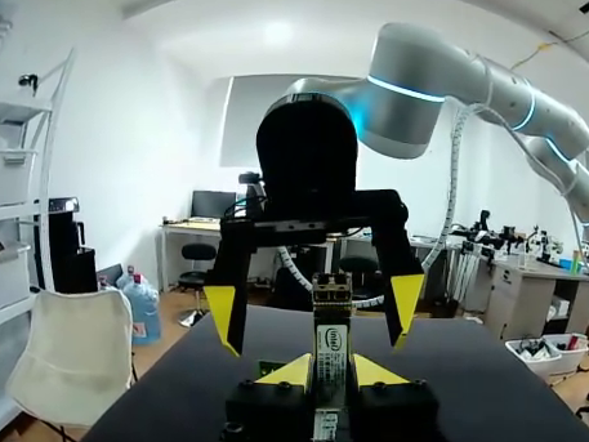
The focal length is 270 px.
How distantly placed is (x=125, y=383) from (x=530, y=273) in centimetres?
228.6

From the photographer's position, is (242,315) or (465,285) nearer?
(242,315)

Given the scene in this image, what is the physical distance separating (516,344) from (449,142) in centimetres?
227.0

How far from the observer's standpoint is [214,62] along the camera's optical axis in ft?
8.628

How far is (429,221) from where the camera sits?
2.717 metres

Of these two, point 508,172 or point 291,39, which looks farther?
point 508,172

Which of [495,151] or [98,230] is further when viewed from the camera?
[495,151]

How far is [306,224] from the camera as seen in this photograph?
0.194 m

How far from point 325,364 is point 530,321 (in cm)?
214.1

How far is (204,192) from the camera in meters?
3.180

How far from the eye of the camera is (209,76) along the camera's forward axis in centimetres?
301.3

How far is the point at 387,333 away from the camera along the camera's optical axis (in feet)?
1.724

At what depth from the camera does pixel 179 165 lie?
2.867 m

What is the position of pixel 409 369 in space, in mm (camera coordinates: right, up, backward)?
(193, -252, -384)

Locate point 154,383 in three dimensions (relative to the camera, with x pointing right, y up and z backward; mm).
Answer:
(-220, -229, -312)

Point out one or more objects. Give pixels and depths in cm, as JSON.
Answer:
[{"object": "optical module", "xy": [330, 342], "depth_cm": 9.5}]

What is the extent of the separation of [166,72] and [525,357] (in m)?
3.892

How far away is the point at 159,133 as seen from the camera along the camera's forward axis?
2.422 metres
